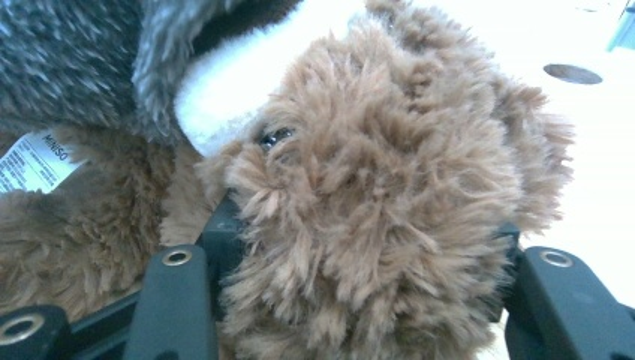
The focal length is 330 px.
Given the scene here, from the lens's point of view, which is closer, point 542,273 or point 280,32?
point 542,273

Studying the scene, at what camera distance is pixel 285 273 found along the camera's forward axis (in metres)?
0.065

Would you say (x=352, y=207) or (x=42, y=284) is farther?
(x=42, y=284)

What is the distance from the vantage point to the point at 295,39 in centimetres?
8.5

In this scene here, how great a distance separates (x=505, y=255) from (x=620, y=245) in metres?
0.148

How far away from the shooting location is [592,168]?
0.205 metres

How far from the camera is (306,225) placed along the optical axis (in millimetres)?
67

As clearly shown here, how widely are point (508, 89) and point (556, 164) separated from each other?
2.2 cm

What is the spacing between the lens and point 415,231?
0.064 metres

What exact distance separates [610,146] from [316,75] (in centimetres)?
25.1

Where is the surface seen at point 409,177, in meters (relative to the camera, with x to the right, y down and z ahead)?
(0.019, -0.001, 0.066)

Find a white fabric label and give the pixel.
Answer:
[33,161]

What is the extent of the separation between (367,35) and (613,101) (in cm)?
30.4

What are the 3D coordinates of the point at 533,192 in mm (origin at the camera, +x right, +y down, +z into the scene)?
(51, 3, 76)

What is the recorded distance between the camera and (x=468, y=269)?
0.215ft

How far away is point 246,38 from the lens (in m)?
0.086

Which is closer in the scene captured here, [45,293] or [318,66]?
[318,66]

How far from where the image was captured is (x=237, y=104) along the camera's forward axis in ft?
0.277
